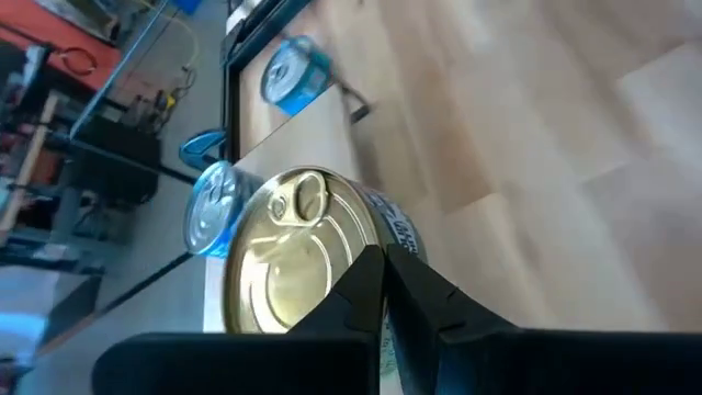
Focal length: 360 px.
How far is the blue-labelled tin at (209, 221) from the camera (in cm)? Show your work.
Real size ≈ 7.9 cm
Endpoints: (194, 253), (235, 169)
Size in pixels = √((235 − 194)² + (253 − 169)²) = 93 px
Depth = focal length × real size ÷ size in pixels = 360 × 7.9 ÷ 93 = 30.6 cm
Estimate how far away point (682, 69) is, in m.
0.18
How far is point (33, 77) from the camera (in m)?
3.21
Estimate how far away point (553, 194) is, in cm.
20.7
